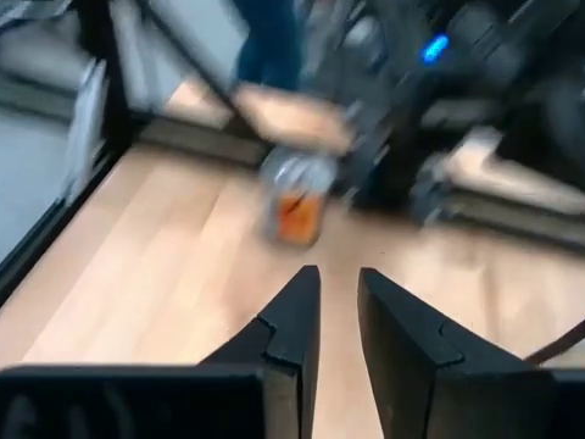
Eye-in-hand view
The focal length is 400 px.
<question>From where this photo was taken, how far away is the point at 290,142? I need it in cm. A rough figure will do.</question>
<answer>Approximately 56 centimeters.</answer>
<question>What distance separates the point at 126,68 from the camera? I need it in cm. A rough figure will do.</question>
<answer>About 46 centimeters from the camera.</answer>
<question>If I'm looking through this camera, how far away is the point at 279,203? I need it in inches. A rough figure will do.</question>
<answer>Looks like 15 inches.</answer>
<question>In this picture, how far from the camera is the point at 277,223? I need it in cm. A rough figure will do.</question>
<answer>Estimated at 41 centimeters.</answer>
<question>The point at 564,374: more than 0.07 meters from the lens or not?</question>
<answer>no</answer>
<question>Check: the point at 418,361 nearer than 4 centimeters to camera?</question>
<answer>no</answer>
